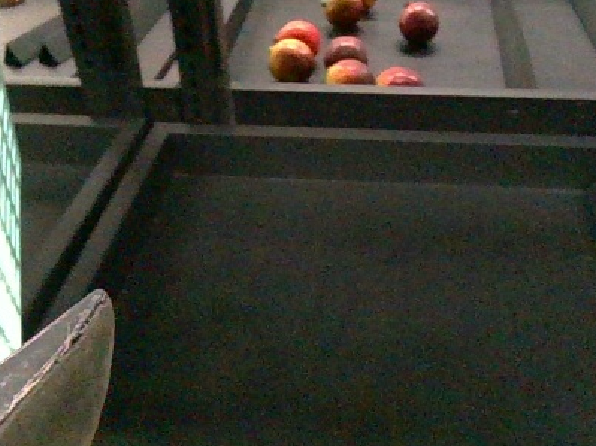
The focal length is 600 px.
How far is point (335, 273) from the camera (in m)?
0.676
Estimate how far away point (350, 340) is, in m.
0.598
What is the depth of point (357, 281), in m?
0.666
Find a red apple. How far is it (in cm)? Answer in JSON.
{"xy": [299, 67], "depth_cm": 92.3}
